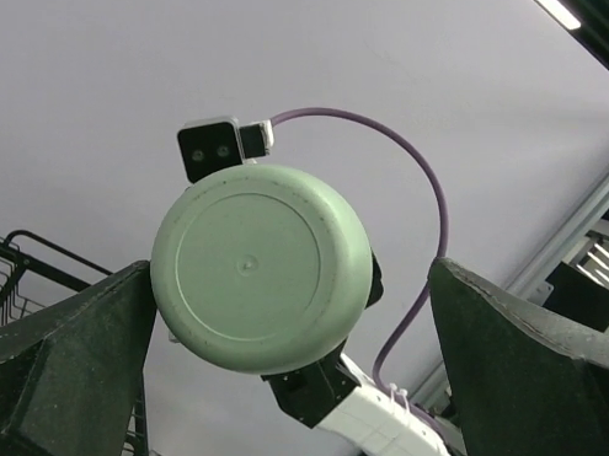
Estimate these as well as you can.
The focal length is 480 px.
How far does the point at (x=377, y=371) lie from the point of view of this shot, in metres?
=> Around 0.54 metres.
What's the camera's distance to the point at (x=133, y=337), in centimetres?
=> Around 13 centimetres.
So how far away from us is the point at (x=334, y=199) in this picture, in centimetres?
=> Around 13 centimetres.
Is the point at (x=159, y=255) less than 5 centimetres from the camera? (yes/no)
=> No.
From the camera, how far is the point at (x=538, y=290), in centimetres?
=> Around 83 centimetres.
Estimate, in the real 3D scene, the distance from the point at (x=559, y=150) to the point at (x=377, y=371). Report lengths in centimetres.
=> Around 47 centimetres.
